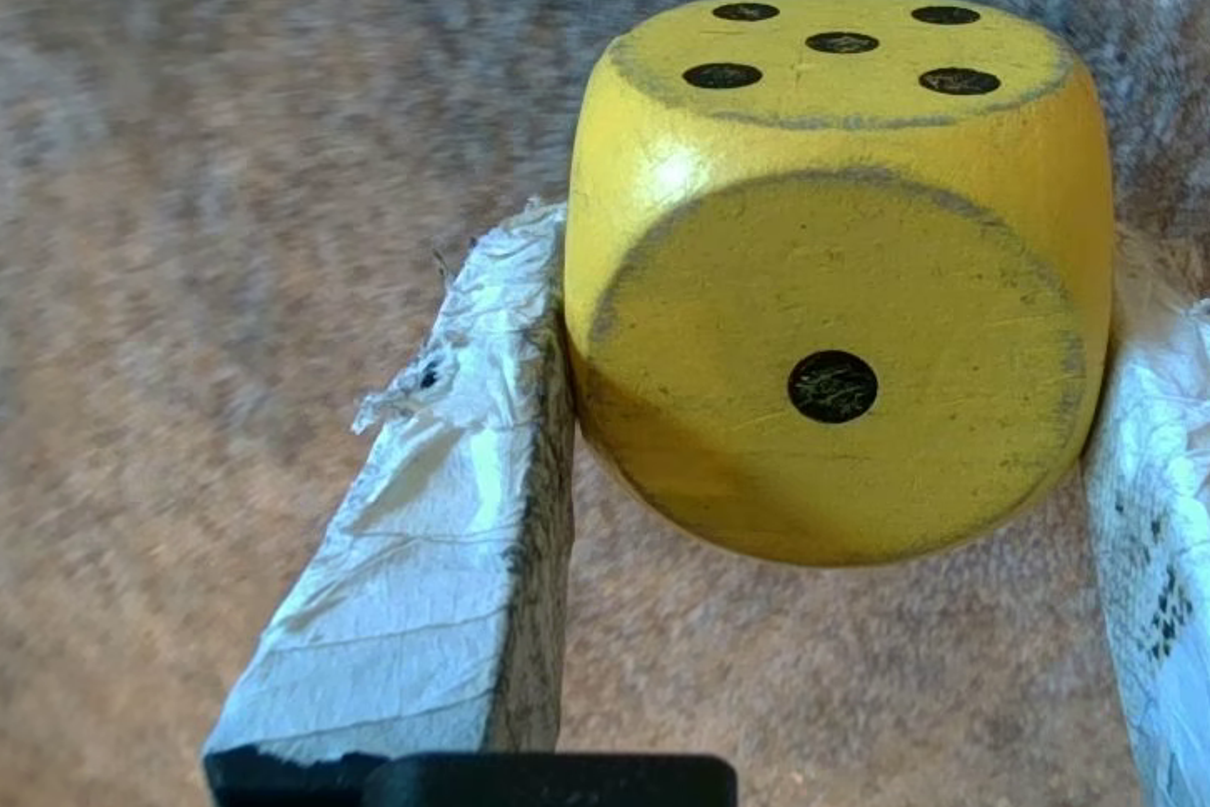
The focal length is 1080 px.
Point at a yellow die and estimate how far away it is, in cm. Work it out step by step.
Location: (840, 229)
Opposite edges: (565, 278), (1109, 278)
Size in pixels = 1109 - 565 = 544 px
Physical size ≈ 5.8 cm
Depth = focal length * physical size / size in pixels = 1080 * 5.8 / 544 = 11.5 cm
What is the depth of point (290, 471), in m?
0.204
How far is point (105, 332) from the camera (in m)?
0.195
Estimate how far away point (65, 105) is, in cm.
17.4
